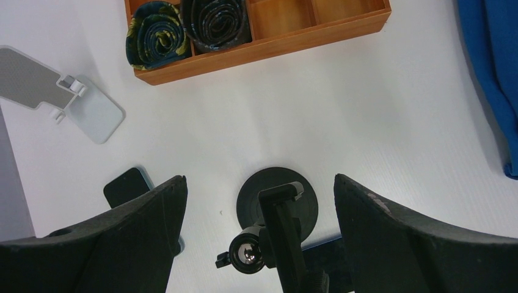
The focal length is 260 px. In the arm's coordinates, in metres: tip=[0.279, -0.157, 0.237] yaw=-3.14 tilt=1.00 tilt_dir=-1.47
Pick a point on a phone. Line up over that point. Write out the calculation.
Phone: pixel (128, 186)
Where the gripper would land: (285, 177)
Gap right in the picture ~ -0.234 m
Gap up in the picture ~ -0.013 m
Picture right, in the arm's axes = (cos(yaw), sin(yaw)) = (cos(-3.14), sin(-3.14)) = (-1.000, -0.002)
Picture up, in the arm's axes = (-sin(yaw), cos(yaw)) = (0.002, -1.000)
Move = gap right * picture right + gap up * picture up = -0.234 * (-1.000, -0.002) + (-0.013) * (0.002, -1.000) = (0.234, 0.013) m
Goal = tip + move = (0.279, -0.157) + (0.234, 0.013) = (0.513, -0.144) m
Length of the move = sqrt(0.234**2 + 0.013**2) = 0.234 m
Lined up before moving (within 0.02 m)? 0.234 >= 0.02, so no
